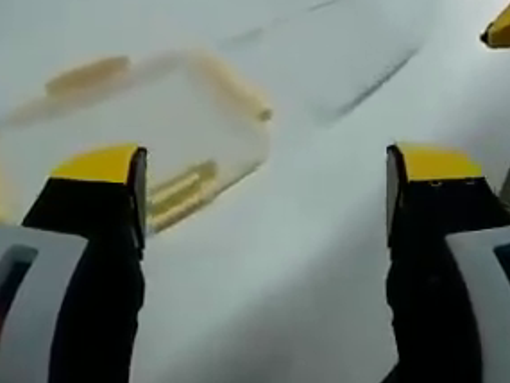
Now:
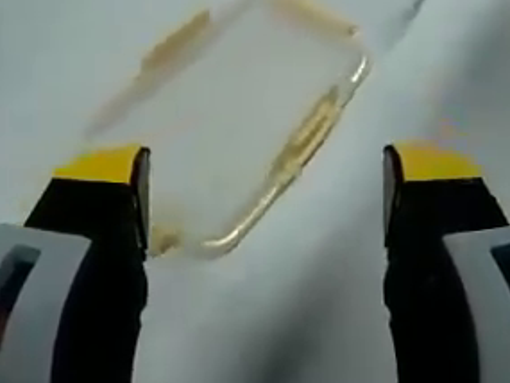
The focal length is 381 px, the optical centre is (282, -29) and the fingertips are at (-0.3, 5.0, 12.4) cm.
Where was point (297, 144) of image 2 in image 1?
[154, 204]
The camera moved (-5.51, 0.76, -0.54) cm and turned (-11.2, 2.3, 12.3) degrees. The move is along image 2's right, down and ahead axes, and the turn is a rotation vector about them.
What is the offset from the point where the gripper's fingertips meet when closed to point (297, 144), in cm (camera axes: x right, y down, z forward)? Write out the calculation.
Same point in image 1: (154, 204)
Lens distortion: too large to triangulate
Depth by eye ≈ 17.8 cm
Right of the camera ≈ 0.8 cm
Down from the camera ≈ 8.7 cm
Offset = (right, down, depth) - fingertips = (0.8, 8.7, 17.8) - (-0.3, 5.0, 12.4) = (1.1, 3.7, 5.4) cm
Between the fingers? no
